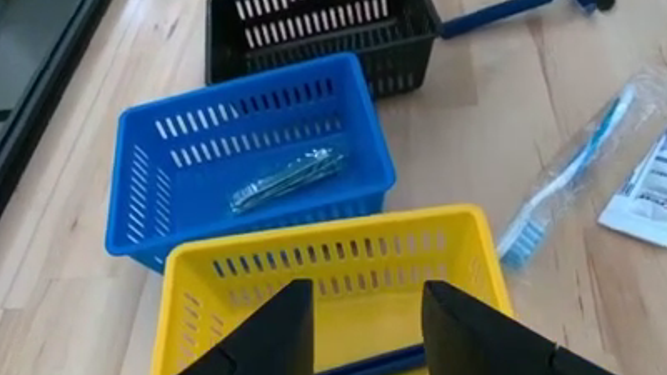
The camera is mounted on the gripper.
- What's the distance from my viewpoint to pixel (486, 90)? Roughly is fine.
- ~15 in
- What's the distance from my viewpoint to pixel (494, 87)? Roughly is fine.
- ~15 in
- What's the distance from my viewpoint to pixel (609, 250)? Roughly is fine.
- ~11 in
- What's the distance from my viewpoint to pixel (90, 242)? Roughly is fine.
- ~14 in
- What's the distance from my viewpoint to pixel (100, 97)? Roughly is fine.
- ~18 in
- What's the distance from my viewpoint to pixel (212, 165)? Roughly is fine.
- ~15 in
